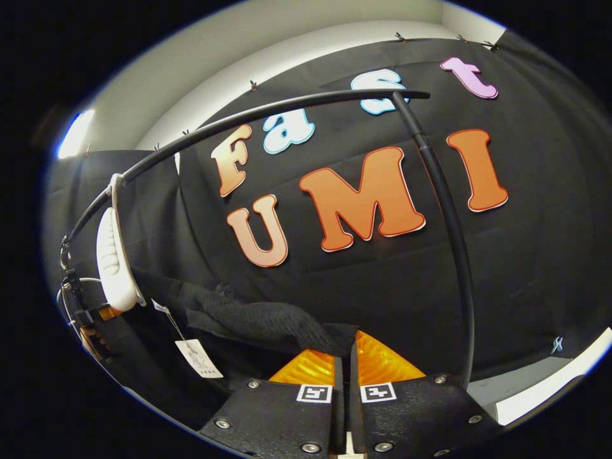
**Question:** Estimate how far from the lens the spot at (320,260) is.
**Answer:** 0.750 metres

**Question:** Give the pixel coordinates of a black rail.
**Answer:** (252,115)

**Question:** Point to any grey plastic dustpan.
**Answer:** can't see any grey plastic dustpan

**Question:** Which is nearer to the camera, would you say: the spot at (390,143) or the spot at (184,171)?
**Answer:** the spot at (390,143)

